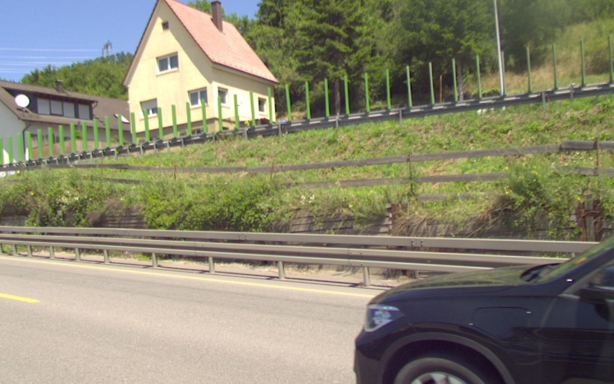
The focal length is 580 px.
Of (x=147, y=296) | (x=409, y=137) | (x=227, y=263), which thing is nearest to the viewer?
(x=147, y=296)

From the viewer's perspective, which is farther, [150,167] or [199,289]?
[150,167]

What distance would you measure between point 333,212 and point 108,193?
27.5 feet

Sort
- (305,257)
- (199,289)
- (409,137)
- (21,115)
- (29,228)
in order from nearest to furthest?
(199,289), (305,257), (409,137), (29,228), (21,115)

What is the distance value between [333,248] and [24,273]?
23.9 ft

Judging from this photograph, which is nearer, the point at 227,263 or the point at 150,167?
the point at 227,263

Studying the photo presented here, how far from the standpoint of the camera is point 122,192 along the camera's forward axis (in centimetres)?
1824

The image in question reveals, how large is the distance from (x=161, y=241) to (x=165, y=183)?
1650mm

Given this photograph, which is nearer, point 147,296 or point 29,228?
point 147,296

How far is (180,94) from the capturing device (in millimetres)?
38345

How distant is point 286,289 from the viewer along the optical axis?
10317mm

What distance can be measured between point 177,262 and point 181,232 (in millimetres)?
2380

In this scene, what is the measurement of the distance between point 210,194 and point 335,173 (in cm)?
358

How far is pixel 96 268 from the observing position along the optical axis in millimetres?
14382

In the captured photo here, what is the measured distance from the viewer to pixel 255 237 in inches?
480

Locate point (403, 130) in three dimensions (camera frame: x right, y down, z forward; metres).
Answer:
(2.81, -1.75, 17.55)

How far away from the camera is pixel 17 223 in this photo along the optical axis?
20.9 m

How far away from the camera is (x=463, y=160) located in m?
14.9

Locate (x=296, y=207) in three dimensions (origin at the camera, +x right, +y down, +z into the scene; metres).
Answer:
(-0.26, 0.37, 13.94)

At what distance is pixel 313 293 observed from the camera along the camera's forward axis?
10.0 metres

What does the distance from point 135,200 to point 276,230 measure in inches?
217

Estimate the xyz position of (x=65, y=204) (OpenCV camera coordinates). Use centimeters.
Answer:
(-798, 42, 1874)

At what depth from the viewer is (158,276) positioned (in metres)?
12.5
